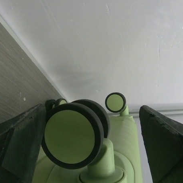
The side-to-side move that centers the gripper on the dark-rimmed green wheel located at (70, 136) is 0.7 inches left.
